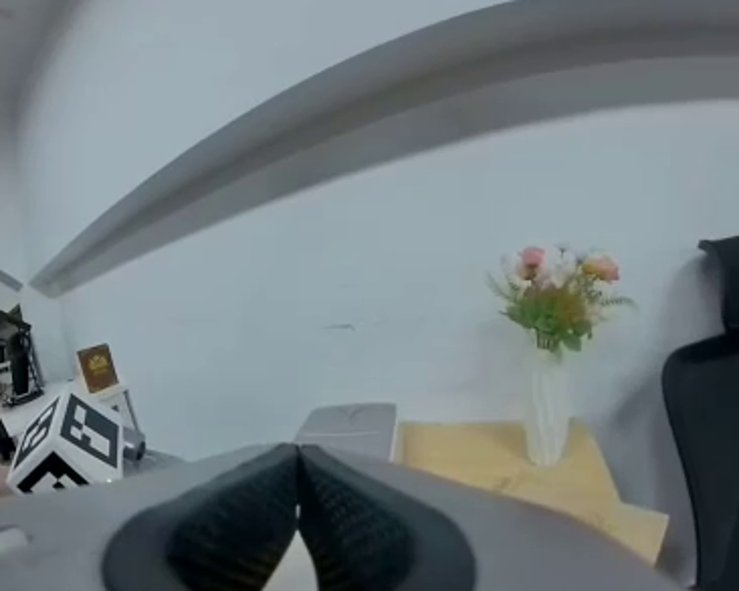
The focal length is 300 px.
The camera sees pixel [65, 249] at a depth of 40 inches.
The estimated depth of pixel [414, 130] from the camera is 25 inches.
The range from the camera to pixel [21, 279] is 53 inches.
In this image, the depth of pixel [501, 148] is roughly 24 inches.
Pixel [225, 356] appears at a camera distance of 36 inches.
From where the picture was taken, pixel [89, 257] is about 46 inches away.
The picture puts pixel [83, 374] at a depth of 43 inches.
